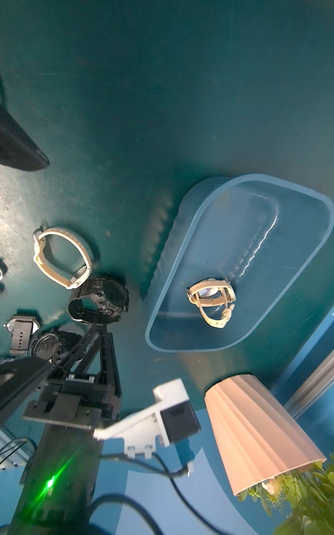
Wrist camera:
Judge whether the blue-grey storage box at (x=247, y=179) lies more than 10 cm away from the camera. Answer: Yes.
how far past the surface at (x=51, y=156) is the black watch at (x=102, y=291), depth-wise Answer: 5.2 cm.
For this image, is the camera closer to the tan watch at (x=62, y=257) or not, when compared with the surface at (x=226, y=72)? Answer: No.
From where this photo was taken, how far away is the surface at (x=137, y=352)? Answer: 36.2 cm.
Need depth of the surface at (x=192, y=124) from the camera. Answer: 18.3 cm.
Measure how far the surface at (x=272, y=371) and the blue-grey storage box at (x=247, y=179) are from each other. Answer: 58.6 cm.
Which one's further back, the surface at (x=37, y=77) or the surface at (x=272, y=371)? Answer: The surface at (x=272, y=371).
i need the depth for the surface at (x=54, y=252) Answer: 22.4 cm.
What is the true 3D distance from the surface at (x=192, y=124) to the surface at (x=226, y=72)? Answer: 4.6 cm.
